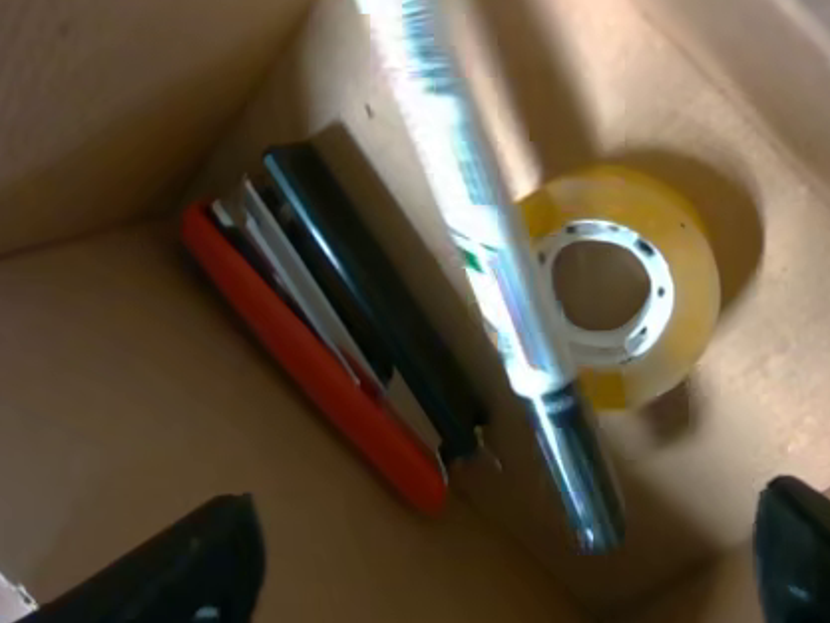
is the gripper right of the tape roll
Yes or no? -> no
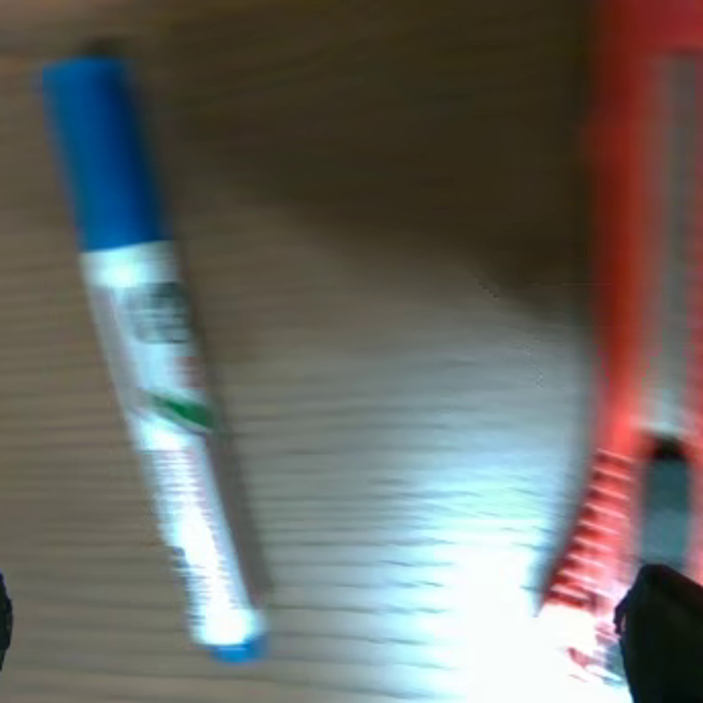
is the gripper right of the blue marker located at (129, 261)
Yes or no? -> yes
